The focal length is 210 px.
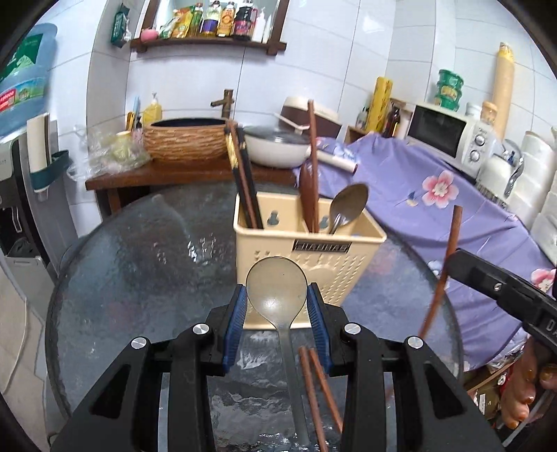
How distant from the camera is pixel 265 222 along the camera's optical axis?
9.38 inches

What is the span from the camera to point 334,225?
24.3 cm

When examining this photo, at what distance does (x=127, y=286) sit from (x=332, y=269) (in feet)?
0.970

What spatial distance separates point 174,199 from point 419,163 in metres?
0.930

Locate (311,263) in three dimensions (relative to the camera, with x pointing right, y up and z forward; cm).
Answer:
(3.0, -2.7, 19.3)

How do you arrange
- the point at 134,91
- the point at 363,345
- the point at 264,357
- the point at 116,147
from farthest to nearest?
the point at 134,91
the point at 116,147
the point at 264,357
the point at 363,345

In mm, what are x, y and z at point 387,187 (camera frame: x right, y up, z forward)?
(436, 183, 758)

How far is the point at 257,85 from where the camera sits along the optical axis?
896 millimetres

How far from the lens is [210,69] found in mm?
773

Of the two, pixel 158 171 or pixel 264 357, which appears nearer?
pixel 264 357

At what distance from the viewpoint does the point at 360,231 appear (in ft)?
0.759

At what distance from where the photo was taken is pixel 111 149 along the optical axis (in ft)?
1.807

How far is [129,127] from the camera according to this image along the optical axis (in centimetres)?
74.8

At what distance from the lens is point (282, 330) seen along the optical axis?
116 millimetres

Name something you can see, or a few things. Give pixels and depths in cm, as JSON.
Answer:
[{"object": "metal spoon", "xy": [276, 291], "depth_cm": 12.8}, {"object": "cream utensil holder", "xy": [306, 257], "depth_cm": 18.7}, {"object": "lidded white pan", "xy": [278, 145], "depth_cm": 68.9}, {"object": "wooden spoon", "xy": [308, 194], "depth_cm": 21.6}, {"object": "microwave", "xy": [448, 136], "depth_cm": 63.1}, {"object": "woven basin", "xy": [184, 139], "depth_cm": 59.4}]

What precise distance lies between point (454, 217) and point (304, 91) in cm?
116.2

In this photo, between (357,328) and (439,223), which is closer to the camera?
(357,328)

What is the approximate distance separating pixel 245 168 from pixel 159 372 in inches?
7.35
